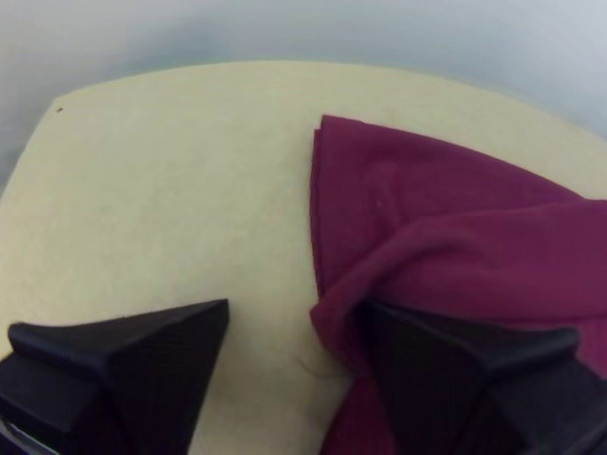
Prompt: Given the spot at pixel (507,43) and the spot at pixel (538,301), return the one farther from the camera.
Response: Of the spot at pixel (507,43) and the spot at pixel (538,301), the more distant from the viewpoint is the spot at pixel (507,43).

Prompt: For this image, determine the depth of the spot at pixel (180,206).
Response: The spot at pixel (180,206) sits 5.6 inches from the camera.

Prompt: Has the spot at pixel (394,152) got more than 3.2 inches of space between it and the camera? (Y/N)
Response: Y.

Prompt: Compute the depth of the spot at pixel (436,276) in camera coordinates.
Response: Along the camera's viewing axis, the spot at pixel (436,276) is 4.5 inches out.

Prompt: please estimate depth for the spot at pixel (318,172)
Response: The spot at pixel (318,172) appears at a camera distance of 5.8 inches.

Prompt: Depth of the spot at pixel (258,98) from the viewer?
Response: The distance from the camera to the spot at pixel (258,98) is 7.4 inches.

